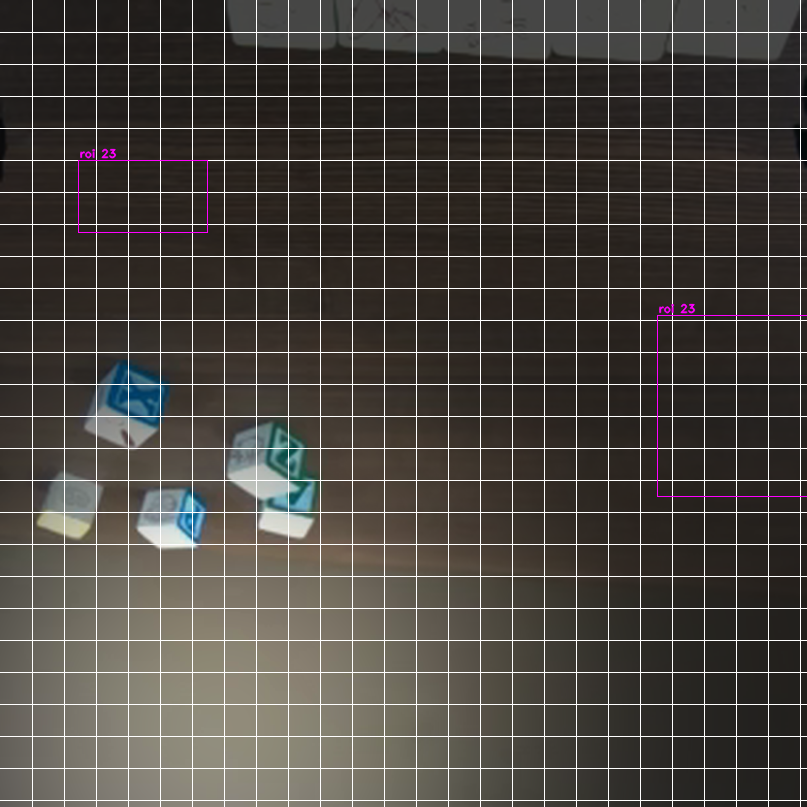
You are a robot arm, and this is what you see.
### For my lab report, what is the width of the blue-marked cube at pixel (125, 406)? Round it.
0.03 m

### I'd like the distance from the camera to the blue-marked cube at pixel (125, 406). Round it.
0.43 m

